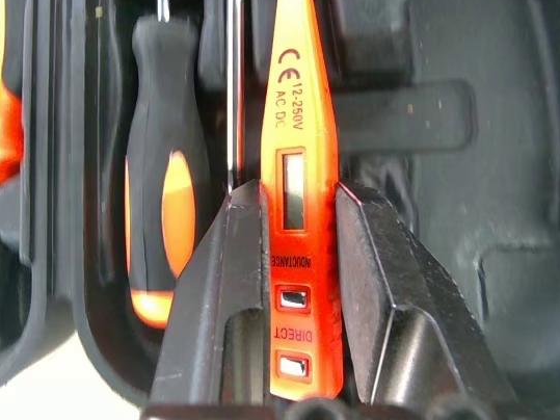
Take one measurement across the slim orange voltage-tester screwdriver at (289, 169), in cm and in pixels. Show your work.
True span ~ 1.8 cm
Endpoints: (261, 170), (337, 168)
Span in the image = sqrt((337 - 261)**2 + (170 - 168)**2) = 76 px
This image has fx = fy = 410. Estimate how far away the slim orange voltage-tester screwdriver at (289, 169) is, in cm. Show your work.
Distance from the camera = focal length * true span / span in the image = 410 * 1.8 / 76 = 9.7 cm
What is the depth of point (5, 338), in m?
0.121
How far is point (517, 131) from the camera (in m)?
0.104
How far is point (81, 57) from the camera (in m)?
0.109
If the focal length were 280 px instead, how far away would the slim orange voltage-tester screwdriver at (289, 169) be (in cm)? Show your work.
Distance from the camera = focal length * true span / span in the image = 280 * 1.8 / 76 = 6.6 cm
